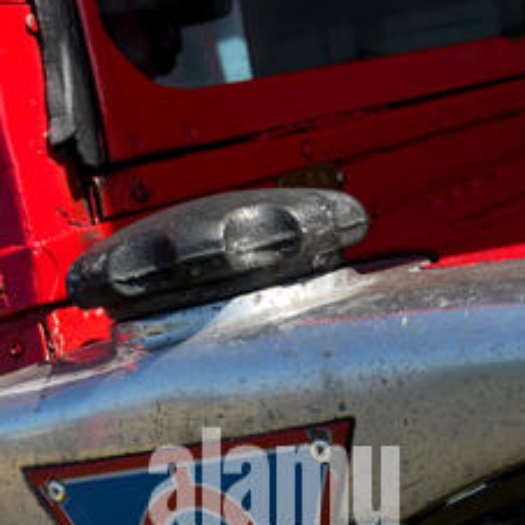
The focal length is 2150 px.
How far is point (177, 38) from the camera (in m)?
1.145
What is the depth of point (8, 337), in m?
1.121
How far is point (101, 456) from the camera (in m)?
0.871
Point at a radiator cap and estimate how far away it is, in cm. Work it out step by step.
Pixel: (217, 249)
Opposite edges: (68, 286), (365, 212)
Size in pixels = √((365 − 68)² + (286 − 212)²) = 306 px
Actual size ≈ 12.4 cm
Depth = focal length × actual size / size in pixels = 2150 × 12.4 / 306 = 87.1 cm
